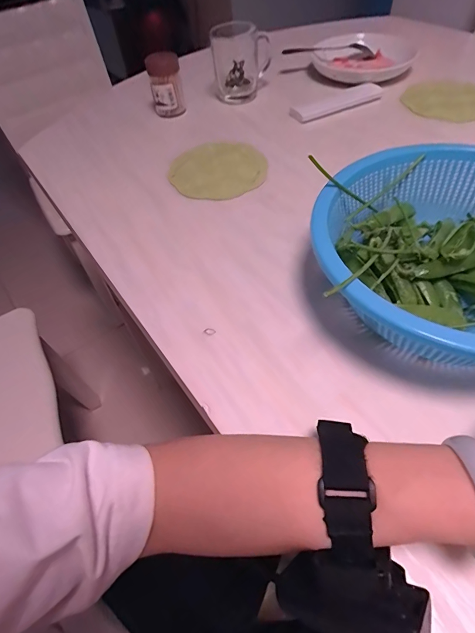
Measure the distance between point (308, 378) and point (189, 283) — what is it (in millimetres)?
145

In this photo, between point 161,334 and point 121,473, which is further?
point 161,334

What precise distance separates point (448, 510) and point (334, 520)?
52 mm

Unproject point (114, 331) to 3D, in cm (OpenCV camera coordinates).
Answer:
(-45.2, 5.5, 137.0)

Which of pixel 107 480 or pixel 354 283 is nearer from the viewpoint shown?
pixel 107 480

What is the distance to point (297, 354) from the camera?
0.304 meters

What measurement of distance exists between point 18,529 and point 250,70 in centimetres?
69.4

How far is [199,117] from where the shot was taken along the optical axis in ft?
2.099

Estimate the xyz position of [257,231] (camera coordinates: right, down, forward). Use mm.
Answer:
(22, -93, 407)

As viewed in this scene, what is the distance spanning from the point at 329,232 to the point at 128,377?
52.88 inches

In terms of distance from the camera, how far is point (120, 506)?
0.654ft

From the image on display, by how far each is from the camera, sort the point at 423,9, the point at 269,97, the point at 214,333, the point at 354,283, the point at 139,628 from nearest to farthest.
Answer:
the point at 354,283, the point at 214,333, the point at 139,628, the point at 269,97, the point at 423,9

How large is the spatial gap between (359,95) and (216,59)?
23.5 centimetres

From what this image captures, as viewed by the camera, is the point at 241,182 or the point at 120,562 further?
the point at 241,182

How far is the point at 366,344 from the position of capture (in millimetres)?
311

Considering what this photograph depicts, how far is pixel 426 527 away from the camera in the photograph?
175 mm

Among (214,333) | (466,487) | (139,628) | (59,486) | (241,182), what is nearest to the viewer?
(466,487)

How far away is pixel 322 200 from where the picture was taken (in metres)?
0.311

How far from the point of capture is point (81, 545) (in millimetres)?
180

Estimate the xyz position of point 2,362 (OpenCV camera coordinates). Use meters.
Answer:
(-0.592, 0.116, 0.935)

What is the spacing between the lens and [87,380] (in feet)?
4.667

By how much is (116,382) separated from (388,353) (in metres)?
1.351

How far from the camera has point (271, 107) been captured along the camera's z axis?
68.1 cm
